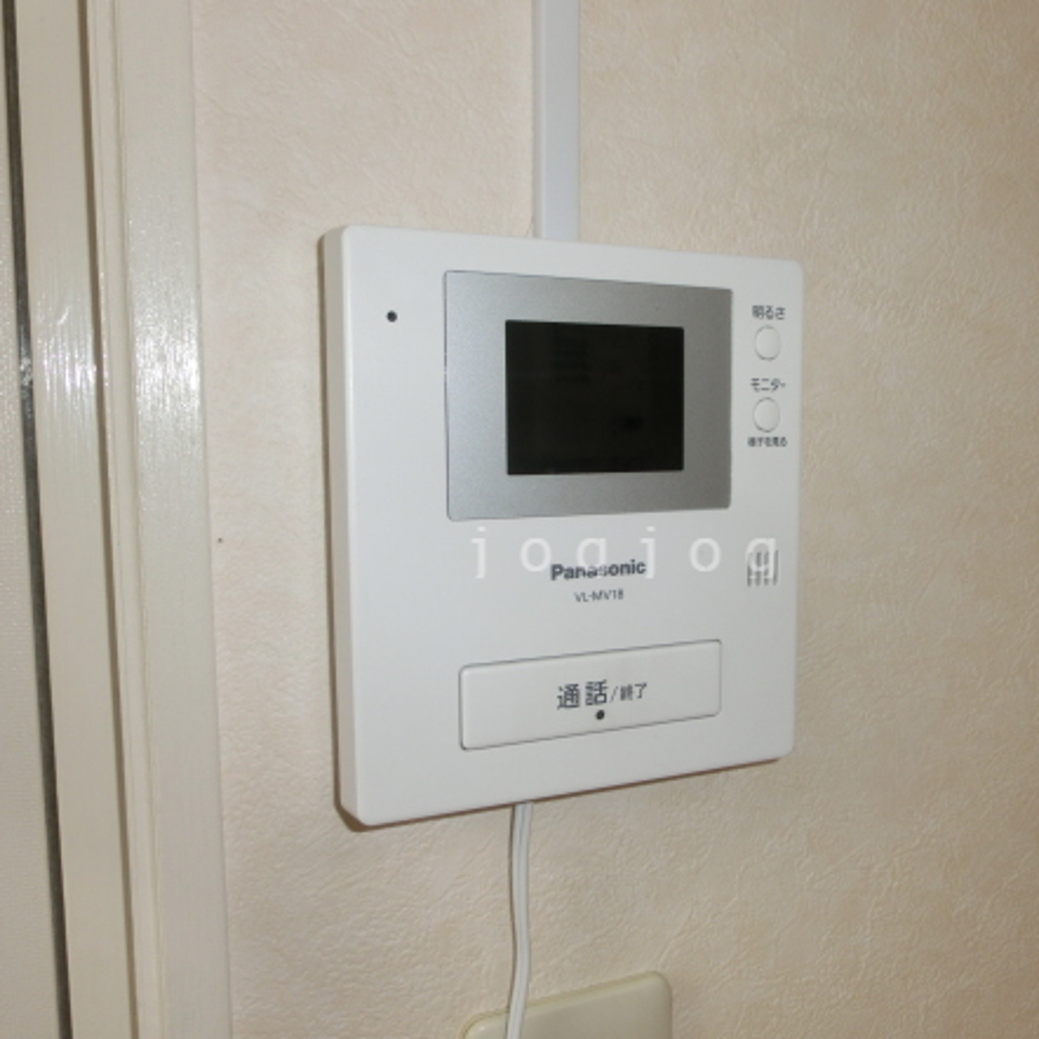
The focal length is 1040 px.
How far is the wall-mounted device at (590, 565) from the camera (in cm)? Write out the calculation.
Edge pixels: (560, 242), (560, 798)
Actual span ~ 15.7 cm
Span in pixels = 798 - 242 = 556 px
Distance from the camera = focal length * actual span / span in pixels = 1040 * 15.7 / 556 = 29.4 cm
